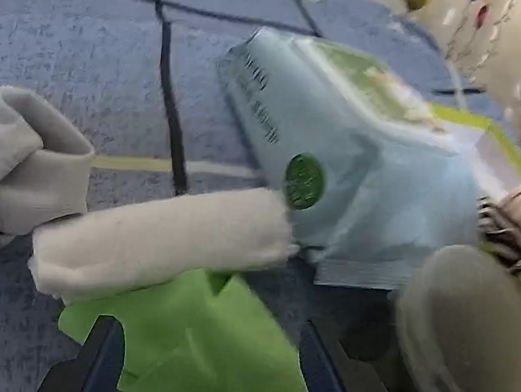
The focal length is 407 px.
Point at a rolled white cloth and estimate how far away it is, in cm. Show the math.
Position in the image: (158, 242)
Edges: (153, 200), (166, 282)
Span in pixels = √((166 − 153)² + (282 − 200)²) = 83 px
Actual span ≈ 3.0 cm
Depth = focal length × actual span / span in pixels = 407 × 3.0 / 83 = 14.7 cm
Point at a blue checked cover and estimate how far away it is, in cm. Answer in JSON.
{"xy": [52, 56], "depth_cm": 23.5}
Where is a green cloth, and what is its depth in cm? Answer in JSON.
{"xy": [211, 355], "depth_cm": 12.6}
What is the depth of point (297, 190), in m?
0.17
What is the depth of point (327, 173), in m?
0.16
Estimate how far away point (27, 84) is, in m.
0.21
